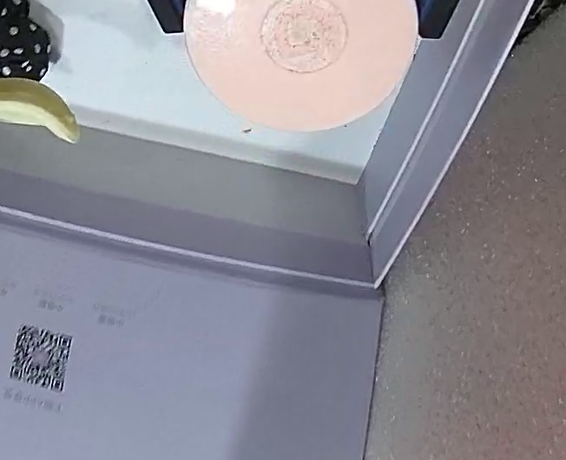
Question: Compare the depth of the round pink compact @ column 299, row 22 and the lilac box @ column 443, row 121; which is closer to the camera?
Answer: The round pink compact

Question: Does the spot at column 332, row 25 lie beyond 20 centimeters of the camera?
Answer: No

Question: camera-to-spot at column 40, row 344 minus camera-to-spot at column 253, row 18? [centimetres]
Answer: 5.8 centimeters

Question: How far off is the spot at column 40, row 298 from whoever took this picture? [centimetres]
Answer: 16.5 centimeters

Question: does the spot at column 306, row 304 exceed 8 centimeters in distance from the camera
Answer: Yes

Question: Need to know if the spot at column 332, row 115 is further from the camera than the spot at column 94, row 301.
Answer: No

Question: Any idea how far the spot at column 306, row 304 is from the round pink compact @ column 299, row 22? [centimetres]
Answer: 10.5 centimeters

